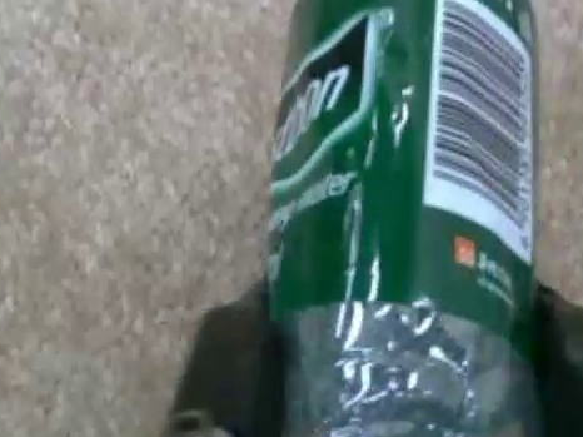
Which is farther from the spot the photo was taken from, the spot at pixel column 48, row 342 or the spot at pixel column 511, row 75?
The spot at pixel column 48, row 342

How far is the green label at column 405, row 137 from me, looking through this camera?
0.102 meters

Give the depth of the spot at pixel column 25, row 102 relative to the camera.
0.165 meters

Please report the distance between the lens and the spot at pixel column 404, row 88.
0.105 meters

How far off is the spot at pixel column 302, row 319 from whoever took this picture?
0.101 meters

